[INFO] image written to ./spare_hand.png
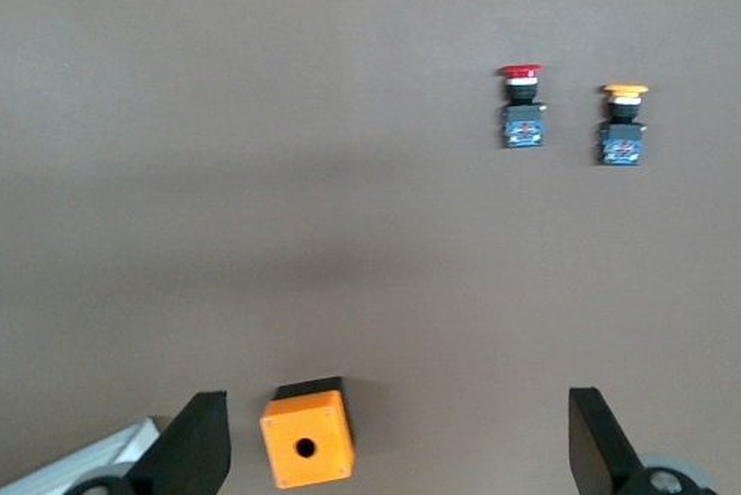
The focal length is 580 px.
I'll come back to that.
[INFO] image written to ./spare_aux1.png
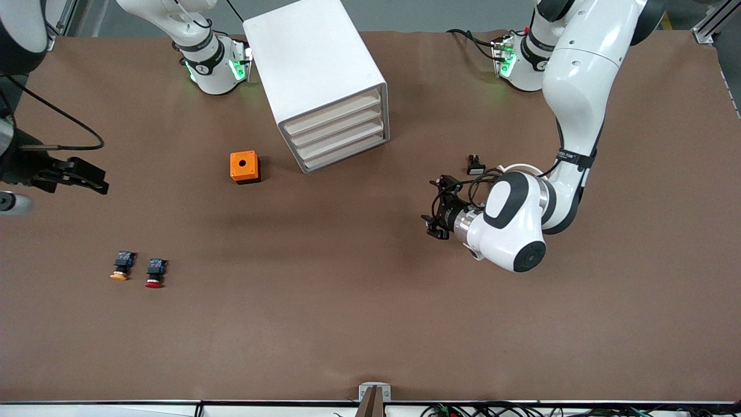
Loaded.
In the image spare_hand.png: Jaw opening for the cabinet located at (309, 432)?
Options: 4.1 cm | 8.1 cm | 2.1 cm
8.1 cm
